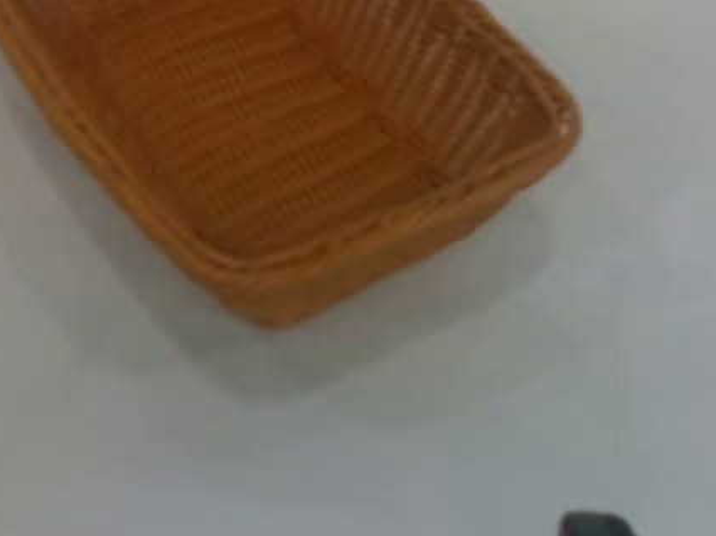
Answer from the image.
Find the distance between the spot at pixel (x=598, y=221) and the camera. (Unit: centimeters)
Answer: Approx. 54.4 cm
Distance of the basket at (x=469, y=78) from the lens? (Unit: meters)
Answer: Approx. 0.520 m
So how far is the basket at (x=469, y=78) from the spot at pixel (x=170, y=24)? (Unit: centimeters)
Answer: Approx. 18.4 cm
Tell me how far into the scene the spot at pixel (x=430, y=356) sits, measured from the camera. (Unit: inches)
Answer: Approx. 19.3 in
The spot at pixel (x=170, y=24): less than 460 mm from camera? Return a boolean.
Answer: False
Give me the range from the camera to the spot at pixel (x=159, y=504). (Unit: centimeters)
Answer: Approx. 44.2 cm
